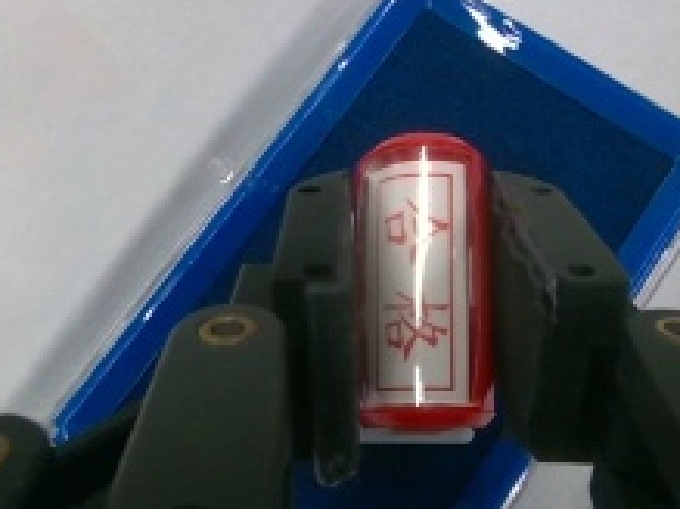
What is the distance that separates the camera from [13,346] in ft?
0.520

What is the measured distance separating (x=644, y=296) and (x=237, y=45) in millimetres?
116

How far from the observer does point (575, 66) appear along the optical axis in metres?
0.151

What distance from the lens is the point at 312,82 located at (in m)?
0.152

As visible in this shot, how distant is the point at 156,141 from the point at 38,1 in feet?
0.168

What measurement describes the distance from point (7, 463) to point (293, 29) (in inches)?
5.39

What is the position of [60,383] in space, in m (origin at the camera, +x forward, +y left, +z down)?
(0.155, 0.064, 0.030)

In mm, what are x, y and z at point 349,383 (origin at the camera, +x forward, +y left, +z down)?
(88, -1, 17)

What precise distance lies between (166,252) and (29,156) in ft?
0.142

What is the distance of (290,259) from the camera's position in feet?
0.297

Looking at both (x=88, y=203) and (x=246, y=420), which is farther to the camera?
(x=88, y=203)

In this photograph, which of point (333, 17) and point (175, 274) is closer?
point (175, 274)

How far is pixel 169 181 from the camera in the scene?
16.6cm

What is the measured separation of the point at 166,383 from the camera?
0.233ft

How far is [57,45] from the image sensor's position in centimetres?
17.8

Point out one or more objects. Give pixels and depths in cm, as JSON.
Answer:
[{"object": "red stamp", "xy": [420, 287], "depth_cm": 10.1}]

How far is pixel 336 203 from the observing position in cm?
10.5

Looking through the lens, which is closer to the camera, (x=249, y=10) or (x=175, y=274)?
(x=175, y=274)
